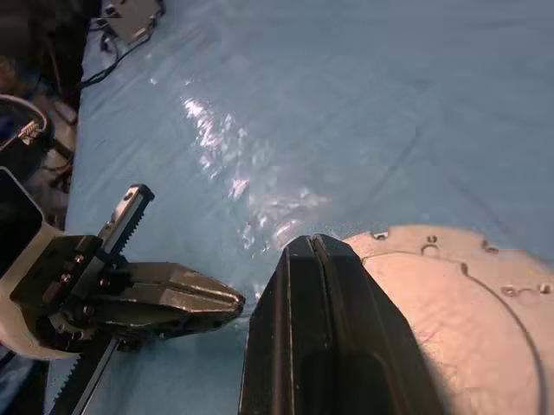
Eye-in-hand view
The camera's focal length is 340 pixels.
Prompt: What is the distance between the spot at (449,87) and the spot at (324,154), measured point to point?
(a) 9 cm (b) 3 cm (c) 2 cm (d) 5 cm
Response: (a) 9 cm

Prompt: What is the distance between the spot at (162,76) and the spot at (333,220), measured point to point?
(a) 114 cm (b) 36 cm (c) 202 cm (d) 64 cm
Response: (b) 36 cm

Prompt: What is the distance between the spot at (499,338) and the spot at (110,166), measured point to point?
(a) 37 cm (b) 8 cm (c) 18 cm (d) 78 cm
Response: (a) 37 cm

Prompt: At what distance from the camera does the spot at (110,166) appear?
(a) 37 cm (b) 21 cm
Response: (a) 37 cm

Prompt: What depth does the camera see the spot at (222,313) at?
(a) 28 cm (b) 19 cm (c) 13 cm (d) 9 cm
Response: (c) 13 cm

Prompt: is the spot at (324,154) closer than 10 cm to the camera
(a) No (b) Yes
Response: (a) No

Prompt: The spot at (449,87) — depth?
(a) 5 cm (b) 10 cm (c) 44 cm (d) 21 cm
Response: (d) 21 cm

